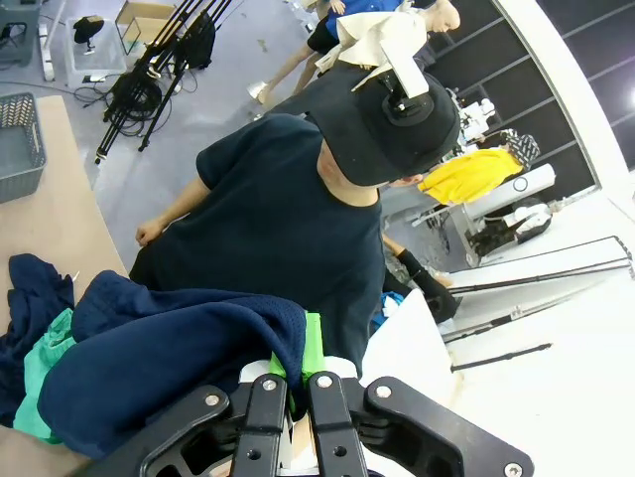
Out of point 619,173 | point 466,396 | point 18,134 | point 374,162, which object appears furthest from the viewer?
point 619,173

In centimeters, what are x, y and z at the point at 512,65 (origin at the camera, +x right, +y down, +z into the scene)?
(293.5, -274.0, 439.4)

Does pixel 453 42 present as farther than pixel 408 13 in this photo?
Yes

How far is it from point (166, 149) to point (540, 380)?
284.6cm

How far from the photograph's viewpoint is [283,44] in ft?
11.536

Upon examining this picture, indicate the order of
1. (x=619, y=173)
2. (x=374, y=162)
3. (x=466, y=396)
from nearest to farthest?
(x=374, y=162), (x=466, y=396), (x=619, y=173)

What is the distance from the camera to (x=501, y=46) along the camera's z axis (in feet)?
14.212

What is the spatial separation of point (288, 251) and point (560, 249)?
4.163m

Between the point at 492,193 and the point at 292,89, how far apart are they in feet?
14.582

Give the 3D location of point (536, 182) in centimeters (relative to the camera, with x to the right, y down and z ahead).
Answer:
(377.2, -112.2, 537.2)

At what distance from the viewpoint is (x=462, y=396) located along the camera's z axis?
7.798 feet

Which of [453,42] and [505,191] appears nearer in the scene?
[453,42]

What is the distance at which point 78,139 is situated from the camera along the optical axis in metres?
1.606

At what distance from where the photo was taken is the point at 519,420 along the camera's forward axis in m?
1.765

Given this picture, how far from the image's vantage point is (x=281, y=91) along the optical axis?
9.874ft

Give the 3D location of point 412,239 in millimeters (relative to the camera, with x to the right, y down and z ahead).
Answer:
(1091, -87, 4059)

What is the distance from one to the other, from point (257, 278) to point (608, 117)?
227.30 inches

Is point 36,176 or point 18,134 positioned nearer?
point 36,176

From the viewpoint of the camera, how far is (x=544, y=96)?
4.392 metres

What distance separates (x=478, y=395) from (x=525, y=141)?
6.404 feet

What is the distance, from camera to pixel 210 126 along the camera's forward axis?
2346 mm

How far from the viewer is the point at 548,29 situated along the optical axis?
376.4cm

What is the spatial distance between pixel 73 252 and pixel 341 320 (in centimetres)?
61.6
